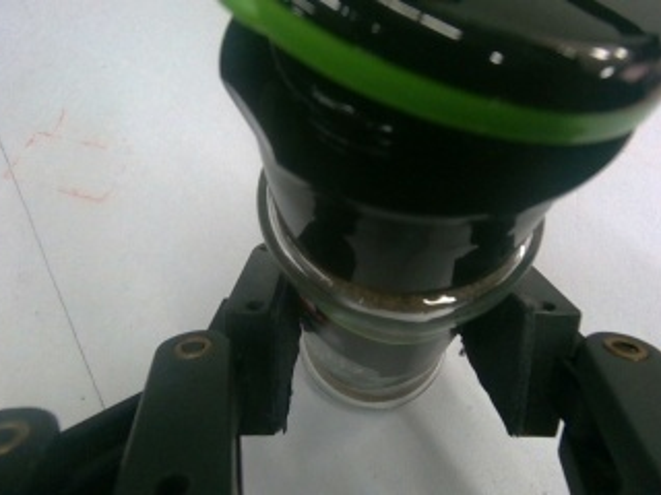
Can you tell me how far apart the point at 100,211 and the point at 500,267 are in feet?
0.47

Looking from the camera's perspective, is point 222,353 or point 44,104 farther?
point 44,104

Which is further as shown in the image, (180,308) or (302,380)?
(180,308)

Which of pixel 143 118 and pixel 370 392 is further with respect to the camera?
pixel 143 118

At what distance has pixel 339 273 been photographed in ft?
0.20

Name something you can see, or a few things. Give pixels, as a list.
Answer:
- green ring [441,97]
- glass jar [389,310]

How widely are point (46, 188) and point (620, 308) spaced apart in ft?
0.65

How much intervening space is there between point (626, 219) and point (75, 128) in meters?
0.21

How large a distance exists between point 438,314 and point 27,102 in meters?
0.20

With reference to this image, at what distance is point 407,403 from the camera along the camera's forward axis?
0.13 metres

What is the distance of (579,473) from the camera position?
6.5cm

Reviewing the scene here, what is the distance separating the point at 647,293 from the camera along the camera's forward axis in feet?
0.46

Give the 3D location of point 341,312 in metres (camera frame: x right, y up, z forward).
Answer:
(0.002, -0.009, 0.063)

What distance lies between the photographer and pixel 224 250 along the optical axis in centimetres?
15.0

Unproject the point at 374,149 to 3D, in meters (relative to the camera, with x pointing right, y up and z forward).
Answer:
(0.004, 0.010, 0.044)

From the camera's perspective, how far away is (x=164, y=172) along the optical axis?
0.17 metres

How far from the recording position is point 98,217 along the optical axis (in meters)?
0.16

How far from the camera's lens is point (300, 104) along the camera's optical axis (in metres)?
0.04
